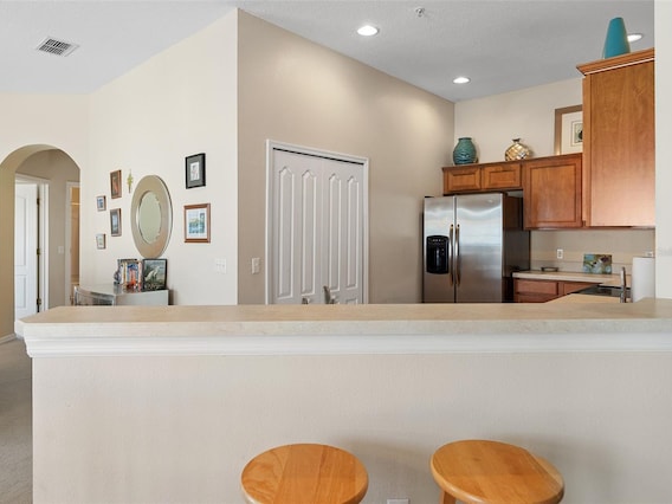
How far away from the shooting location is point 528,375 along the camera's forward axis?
1382 millimetres

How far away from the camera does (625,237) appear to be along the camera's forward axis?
4574mm

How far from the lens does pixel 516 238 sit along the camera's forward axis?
476 centimetres

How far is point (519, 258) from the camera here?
191 inches

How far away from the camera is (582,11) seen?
329 cm

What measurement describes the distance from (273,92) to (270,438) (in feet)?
8.99

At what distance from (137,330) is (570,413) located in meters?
1.26

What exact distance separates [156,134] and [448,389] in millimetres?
3557

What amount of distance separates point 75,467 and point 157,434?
0.86ft

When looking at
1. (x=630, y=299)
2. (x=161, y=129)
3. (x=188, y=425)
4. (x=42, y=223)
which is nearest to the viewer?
(x=188, y=425)

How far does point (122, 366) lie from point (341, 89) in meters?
3.28

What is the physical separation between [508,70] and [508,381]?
3.89m

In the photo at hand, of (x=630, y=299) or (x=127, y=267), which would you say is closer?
(x=630, y=299)

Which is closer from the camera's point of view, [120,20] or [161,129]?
[120,20]

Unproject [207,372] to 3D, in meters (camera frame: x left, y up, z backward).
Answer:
(0.37, -0.35, -1.33)

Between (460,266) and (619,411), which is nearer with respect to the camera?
(619,411)

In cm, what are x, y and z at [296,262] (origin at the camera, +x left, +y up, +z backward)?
(32, -8, -368)

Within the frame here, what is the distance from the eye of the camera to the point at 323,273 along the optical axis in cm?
388

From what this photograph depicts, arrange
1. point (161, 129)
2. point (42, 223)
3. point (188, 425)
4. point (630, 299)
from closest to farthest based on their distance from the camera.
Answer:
point (188, 425) → point (630, 299) → point (161, 129) → point (42, 223)

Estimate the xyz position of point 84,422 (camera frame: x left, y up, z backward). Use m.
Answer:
(0.73, -0.50, -1.32)

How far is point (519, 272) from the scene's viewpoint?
4.66 metres

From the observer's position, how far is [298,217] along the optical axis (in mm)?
3705

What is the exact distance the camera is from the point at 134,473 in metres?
1.34
